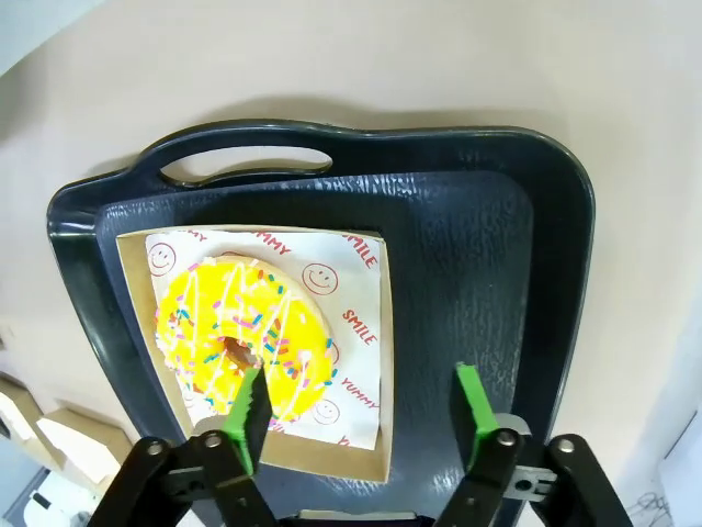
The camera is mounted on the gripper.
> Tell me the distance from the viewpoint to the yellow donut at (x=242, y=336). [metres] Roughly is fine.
Close to 0.17 metres.
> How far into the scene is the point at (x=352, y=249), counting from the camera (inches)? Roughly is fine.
I'd say 6 inches.
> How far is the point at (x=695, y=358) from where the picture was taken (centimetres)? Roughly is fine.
17 centimetres, roughly.
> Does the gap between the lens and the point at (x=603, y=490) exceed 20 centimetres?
no
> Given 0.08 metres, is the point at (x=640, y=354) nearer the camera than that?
no
